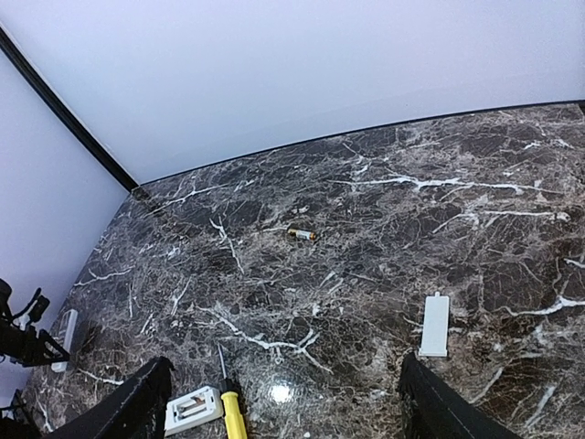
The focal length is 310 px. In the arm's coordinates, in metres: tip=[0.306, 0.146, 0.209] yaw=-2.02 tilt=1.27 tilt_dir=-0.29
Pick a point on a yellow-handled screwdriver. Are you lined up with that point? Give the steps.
Yellow-handled screwdriver: pixel (234, 420)
Going straight down, the gripper lands at: (390, 427)
Gap right in the picture ≈ -0.155 m
Gap up in the picture ≈ 0.020 m
Picture right, in the arm's axes = (cos(yaw), sin(yaw)) = (cos(-2.02), sin(-2.02)) = (-0.434, -0.901)
Picture up, in the arm's axes = (-sin(yaw), cos(yaw)) = (0.901, -0.434)
Move = gap right × picture right + gap up × picture up = -0.155 × (-0.434, -0.901) + 0.020 × (0.901, -0.434) = (0.085, 0.131) m
Target = tip + move = (0.306, 0.146) + (0.085, 0.131) = (0.391, 0.277) m
Distance to move = √(0.085² + 0.131²) = 0.156 m
Lined up (within 0.02 m)? 0.156 ≥ 0.02, so no
